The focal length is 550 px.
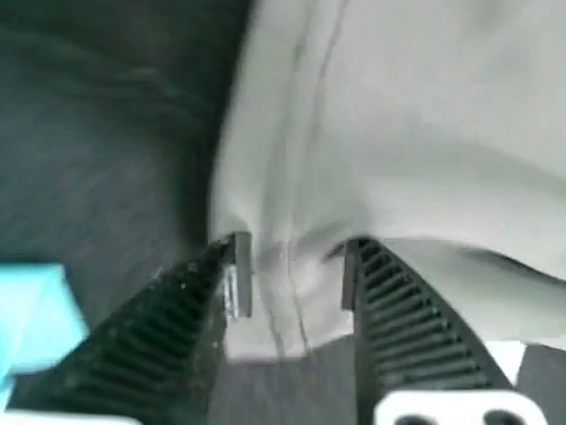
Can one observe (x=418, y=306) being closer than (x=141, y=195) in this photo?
Yes

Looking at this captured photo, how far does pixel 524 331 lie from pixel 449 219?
0.042 meters

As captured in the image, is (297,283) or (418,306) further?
(297,283)

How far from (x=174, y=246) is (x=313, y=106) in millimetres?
58

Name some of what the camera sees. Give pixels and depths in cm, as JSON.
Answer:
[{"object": "gray shirt", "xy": [464, 72], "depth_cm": 12.9}, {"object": "teal shirt", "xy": [1, 309], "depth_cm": 15.9}]

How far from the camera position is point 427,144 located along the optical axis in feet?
0.452

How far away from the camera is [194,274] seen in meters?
0.115

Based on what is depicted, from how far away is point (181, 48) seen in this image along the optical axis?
134 mm

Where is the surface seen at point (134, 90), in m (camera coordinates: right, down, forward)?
(-0.037, -0.031, 0.138)

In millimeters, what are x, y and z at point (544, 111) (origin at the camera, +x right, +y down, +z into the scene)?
(64, -25, 133)

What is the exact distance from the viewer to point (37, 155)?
5.71 inches

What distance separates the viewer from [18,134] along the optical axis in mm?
143

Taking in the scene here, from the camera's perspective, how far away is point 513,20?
0.123 m

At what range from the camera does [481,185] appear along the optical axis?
0.142m

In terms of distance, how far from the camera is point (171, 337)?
9.8 centimetres

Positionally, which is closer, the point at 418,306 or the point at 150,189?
the point at 418,306

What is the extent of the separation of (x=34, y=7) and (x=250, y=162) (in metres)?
0.063

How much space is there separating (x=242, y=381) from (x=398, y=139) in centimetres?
9.4
